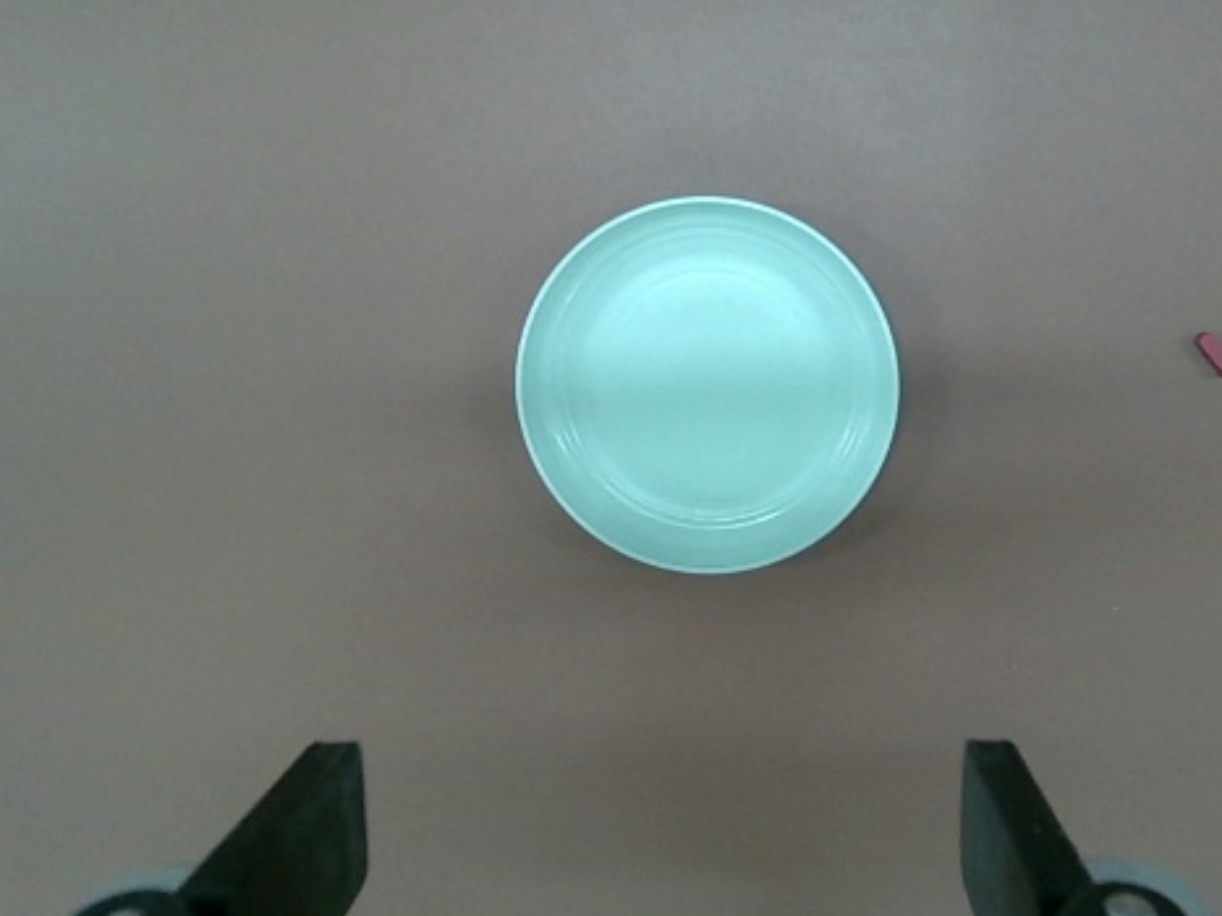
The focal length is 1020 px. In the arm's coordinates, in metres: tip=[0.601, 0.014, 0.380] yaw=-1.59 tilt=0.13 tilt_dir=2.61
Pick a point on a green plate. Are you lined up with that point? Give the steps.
Green plate: pixel (707, 357)
Going straight down, the gripper lands at: (756, 353)
Offset right in the picture ~ -0.026 m
Offset up in the picture ~ -0.001 m
Picture right, in the arm's axes = (cos(yaw), sin(yaw)) = (cos(-1.59), sin(-1.59)) = (-0.019, -1.000)
Picture up, in the arm's axes = (-sin(yaw), cos(yaw)) = (1.000, -0.019)
Move = offset right * picture right + offset up * picture up = -0.026 * (-0.019, -1.000) + (-0.001) * (1.000, -0.019) = (-0.001, 0.026) m
Goal = tip + move = (0.601, 0.014) + (-0.001, 0.026) = (0.600, 0.040) m
Length of the move = sqrt((-0.001)**2 + 0.026**2) = 0.026 m
Lined up (within 0.02 m)? 0.026 >= 0.02, so no
